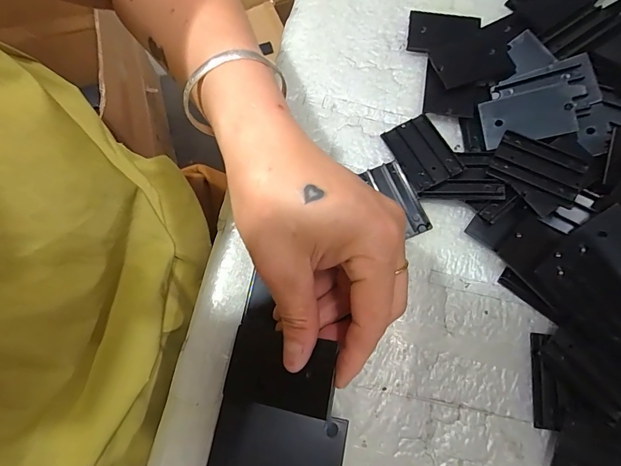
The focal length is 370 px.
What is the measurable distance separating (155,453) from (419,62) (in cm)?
32.4

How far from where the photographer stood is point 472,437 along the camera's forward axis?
0.728 ft

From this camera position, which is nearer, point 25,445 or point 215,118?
point 215,118

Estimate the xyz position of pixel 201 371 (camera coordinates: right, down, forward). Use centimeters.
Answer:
(-6.7, 8.6, 23.2)

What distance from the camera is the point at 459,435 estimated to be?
222 millimetres

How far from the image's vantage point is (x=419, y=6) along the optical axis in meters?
0.302

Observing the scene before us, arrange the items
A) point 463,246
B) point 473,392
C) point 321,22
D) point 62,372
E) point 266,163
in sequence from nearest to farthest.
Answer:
point 266,163 < point 62,372 < point 473,392 < point 463,246 < point 321,22

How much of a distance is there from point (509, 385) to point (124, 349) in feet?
0.846

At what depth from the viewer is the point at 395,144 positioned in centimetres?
27.0

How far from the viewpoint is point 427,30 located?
295 millimetres

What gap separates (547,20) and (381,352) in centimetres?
27.3

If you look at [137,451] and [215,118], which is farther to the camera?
[137,451]

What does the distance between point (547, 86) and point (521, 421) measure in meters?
0.218

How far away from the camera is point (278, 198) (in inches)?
6.22

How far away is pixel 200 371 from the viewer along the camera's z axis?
0.761ft

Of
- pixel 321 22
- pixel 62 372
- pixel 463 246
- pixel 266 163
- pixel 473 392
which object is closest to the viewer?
pixel 266 163

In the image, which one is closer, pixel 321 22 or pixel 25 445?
pixel 25 445

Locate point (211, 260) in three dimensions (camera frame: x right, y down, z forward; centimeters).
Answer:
(-6.7, 1.8, 25.2)

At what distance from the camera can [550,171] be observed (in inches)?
9.32

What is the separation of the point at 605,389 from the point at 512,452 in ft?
0.221

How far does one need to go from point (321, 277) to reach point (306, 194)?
0.202ft

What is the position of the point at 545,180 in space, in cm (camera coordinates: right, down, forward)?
(14.8, -3.3, 23.7)

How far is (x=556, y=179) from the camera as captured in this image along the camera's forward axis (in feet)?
0.774
